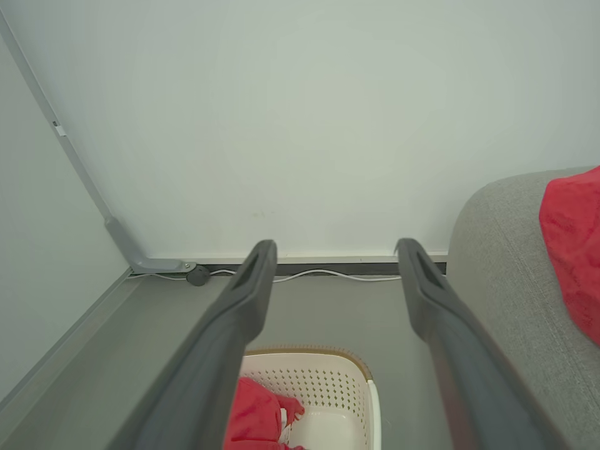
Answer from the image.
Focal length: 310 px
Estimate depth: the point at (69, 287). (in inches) 27.7 in.
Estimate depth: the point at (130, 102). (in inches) 25.4 in.
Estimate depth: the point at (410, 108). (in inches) 20.8 in.
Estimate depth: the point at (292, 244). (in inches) 30.0 in.
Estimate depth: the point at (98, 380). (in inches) 25.7 in.
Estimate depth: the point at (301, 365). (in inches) 18.8 in.
